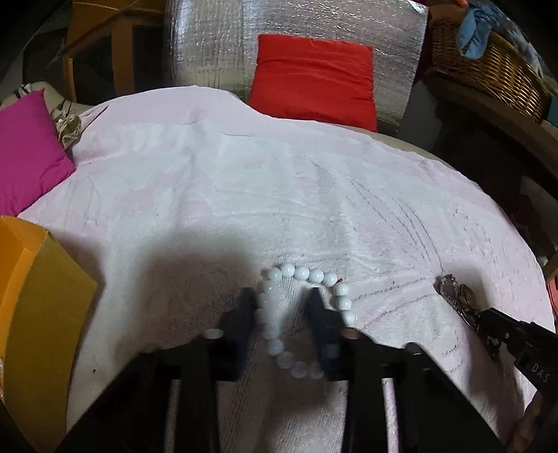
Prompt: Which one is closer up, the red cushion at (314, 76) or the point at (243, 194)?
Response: the point at (243, 194)

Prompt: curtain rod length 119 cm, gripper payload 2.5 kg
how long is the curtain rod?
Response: 119 cm

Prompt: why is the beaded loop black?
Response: It isn't, the beads are white.

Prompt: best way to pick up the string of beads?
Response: Pinch one side gently and lift slowly, so the strand doesn't snag or snap.

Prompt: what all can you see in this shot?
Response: A white beaded loop, a dark item beside it on pale fabric, cushions, a wicker basket, a yellow object at the left edge and black gripper fingers.

